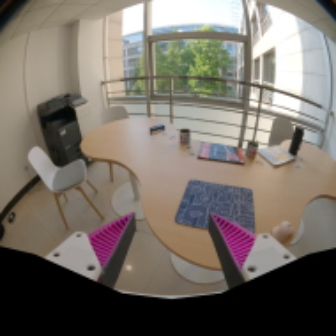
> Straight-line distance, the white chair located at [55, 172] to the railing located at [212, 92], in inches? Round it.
~88 inches
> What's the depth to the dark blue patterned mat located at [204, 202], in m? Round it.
~0.59 metres
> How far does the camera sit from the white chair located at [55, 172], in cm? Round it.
~125 centimetres
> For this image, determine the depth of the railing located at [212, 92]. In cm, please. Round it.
~198 centimetres
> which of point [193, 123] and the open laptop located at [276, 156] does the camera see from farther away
point [193, 123]
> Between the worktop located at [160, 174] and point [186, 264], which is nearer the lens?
the worktop located at [160, 174]
